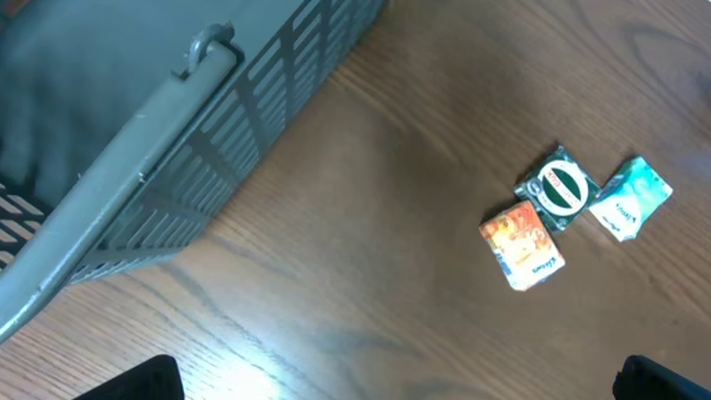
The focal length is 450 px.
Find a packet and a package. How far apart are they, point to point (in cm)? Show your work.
Packet: pixel (555, 187), depth ≈ 44.9 cm
Package: pixel (516, 235), depth ≈ 42.8 cm
Offset in the image plane ≈ 6.5 cm
Depth offset = 44.9 - 42.8 = 2.1 cm
Distance = √(offset in the image plane² + depth offset²) = √(6.5² + 2.1²) = 6.8 cm
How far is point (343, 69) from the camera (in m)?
0.46
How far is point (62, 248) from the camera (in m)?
0.16
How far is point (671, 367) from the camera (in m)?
0.47
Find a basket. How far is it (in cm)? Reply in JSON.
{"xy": [107, 151], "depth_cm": 17.5}
